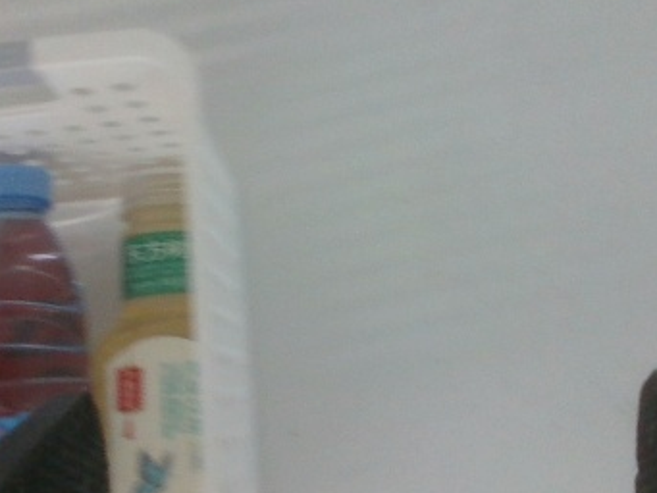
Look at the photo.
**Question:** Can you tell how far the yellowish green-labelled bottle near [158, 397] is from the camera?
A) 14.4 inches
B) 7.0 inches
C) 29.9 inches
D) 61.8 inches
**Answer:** A

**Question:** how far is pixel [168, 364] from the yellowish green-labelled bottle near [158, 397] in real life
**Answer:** 0.5 inches

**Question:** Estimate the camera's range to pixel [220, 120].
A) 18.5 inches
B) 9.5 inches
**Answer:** A

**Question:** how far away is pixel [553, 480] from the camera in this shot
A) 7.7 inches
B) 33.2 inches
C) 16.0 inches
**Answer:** C

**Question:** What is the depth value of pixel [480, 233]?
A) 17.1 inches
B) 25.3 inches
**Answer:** A

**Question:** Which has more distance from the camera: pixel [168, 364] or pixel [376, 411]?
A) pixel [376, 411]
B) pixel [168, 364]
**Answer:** A

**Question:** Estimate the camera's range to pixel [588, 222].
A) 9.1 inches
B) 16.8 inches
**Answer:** B

